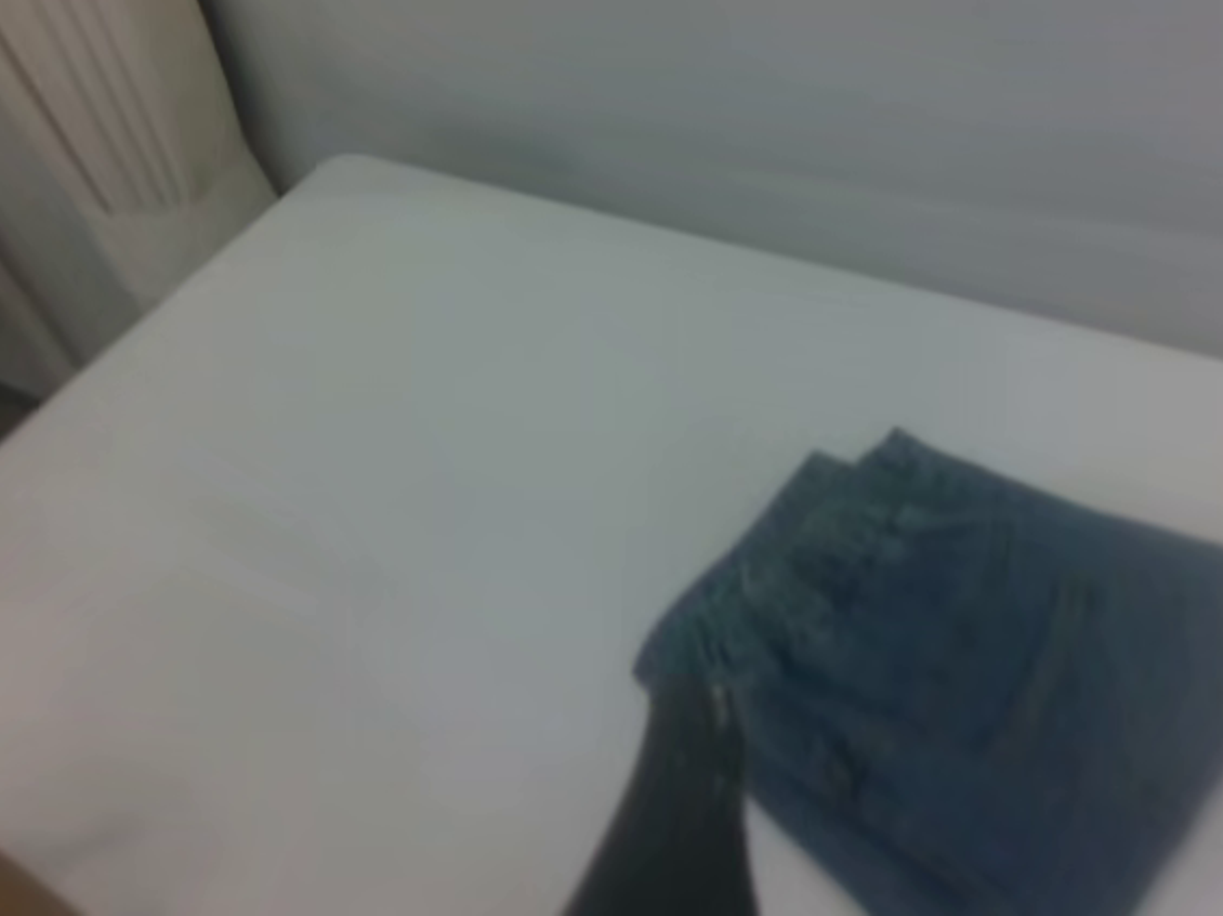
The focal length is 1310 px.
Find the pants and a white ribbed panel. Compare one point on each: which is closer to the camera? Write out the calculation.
Pants: at (981, 700), depth ≈ 64.1 cm
White ribbed panel: at (50, 92), depth ≈ 113.8 cm
Depths: 64.1 < 113.8
Closer to the camera: pants
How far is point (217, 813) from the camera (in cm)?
73.1
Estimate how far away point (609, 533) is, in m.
0.803
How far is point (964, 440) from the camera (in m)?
0.786
